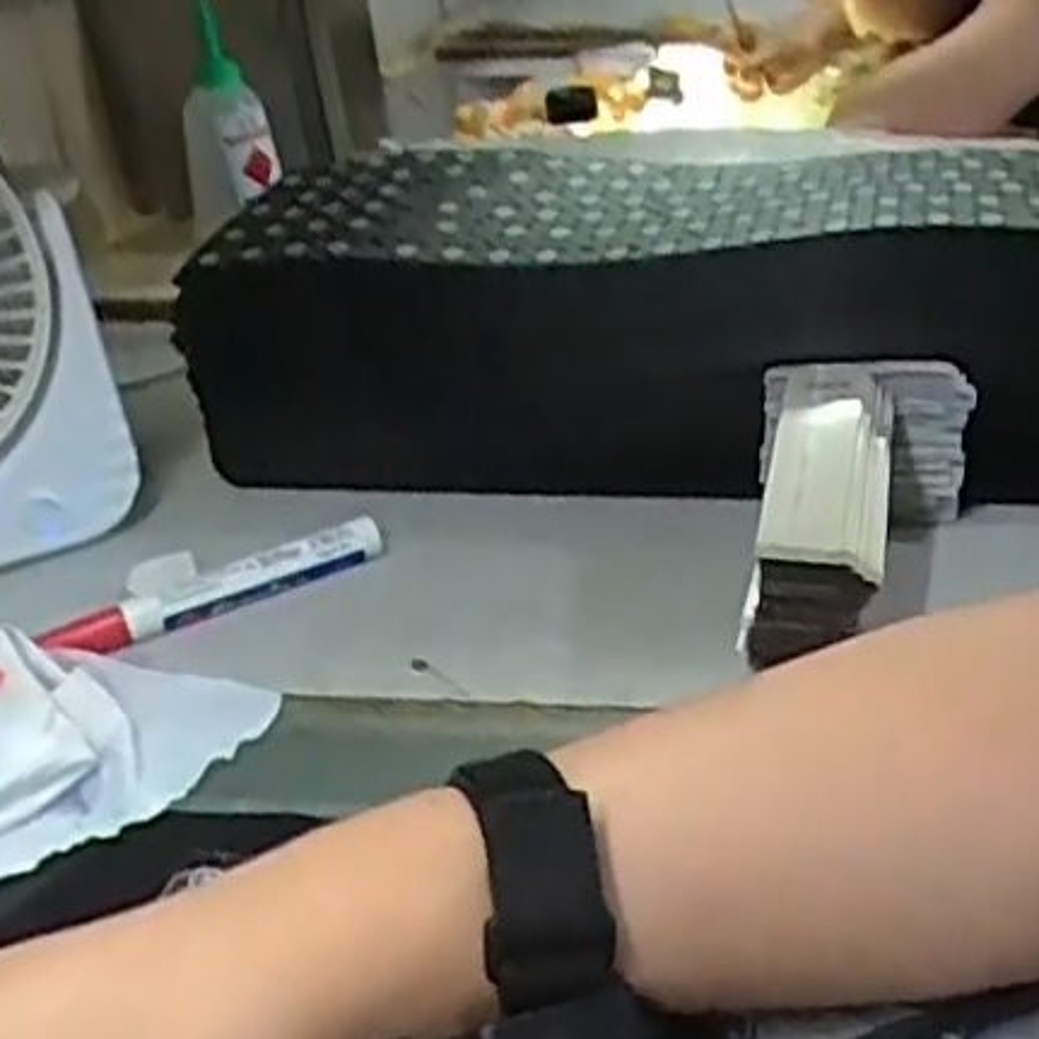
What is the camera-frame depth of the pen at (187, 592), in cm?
52.4
